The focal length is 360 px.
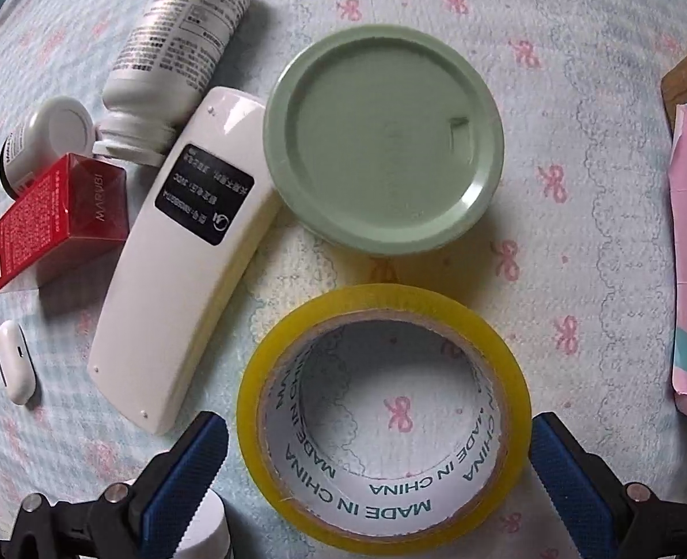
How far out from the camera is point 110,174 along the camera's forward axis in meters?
0.144

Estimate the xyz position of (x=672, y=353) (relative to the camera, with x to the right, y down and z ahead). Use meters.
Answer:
(0.149, 0.029, 0.106)

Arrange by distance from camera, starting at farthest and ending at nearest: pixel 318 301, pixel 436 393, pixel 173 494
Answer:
pixel 436 393 > pixel 318 301 > pixel 173 494

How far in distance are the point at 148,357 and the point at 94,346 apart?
39mm

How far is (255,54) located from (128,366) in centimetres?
15.4

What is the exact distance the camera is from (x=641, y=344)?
110 millimetres

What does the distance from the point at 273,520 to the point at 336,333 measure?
101 mm

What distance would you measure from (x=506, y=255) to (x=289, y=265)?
0.277 feet

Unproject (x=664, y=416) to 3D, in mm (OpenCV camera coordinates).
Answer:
(151, 61, 105)

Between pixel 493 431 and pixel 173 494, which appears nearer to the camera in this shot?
pixel 173 494

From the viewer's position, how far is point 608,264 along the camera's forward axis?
11.4 cm

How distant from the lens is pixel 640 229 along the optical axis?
11.0 cm

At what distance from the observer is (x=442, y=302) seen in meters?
0.097

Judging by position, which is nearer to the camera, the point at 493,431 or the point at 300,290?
the point at 493,431

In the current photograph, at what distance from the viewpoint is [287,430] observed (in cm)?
12.2

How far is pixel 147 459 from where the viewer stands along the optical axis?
0.154 meters

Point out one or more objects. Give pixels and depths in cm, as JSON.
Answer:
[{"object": "bed", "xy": [576, 113], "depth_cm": 11.3}, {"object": "yellow tape roll", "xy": [384, 430], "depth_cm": 13.3}]

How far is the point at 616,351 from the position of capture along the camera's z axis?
4.45 inches
